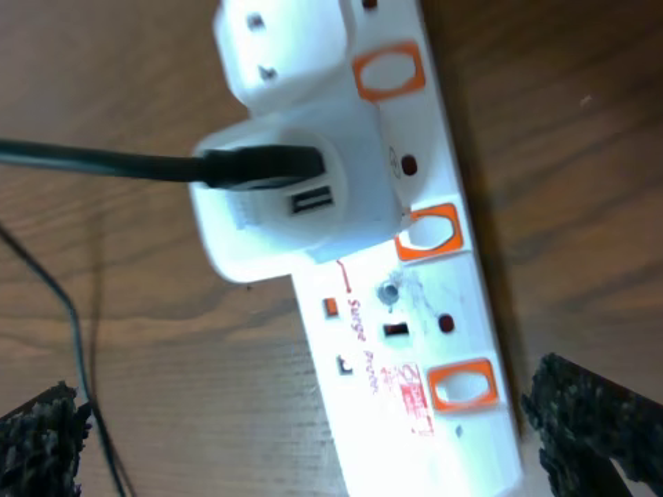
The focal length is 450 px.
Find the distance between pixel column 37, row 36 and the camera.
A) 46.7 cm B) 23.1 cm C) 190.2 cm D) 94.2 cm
B)
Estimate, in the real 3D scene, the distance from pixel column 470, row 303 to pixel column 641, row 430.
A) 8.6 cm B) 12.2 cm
A)
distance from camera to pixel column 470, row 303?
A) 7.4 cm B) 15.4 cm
B)
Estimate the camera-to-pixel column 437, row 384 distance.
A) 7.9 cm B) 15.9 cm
B)
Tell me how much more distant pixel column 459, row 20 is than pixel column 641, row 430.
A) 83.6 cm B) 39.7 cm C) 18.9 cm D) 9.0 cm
D)
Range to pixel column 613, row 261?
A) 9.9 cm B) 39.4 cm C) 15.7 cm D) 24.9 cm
C)
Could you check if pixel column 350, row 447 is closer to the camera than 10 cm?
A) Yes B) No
B)
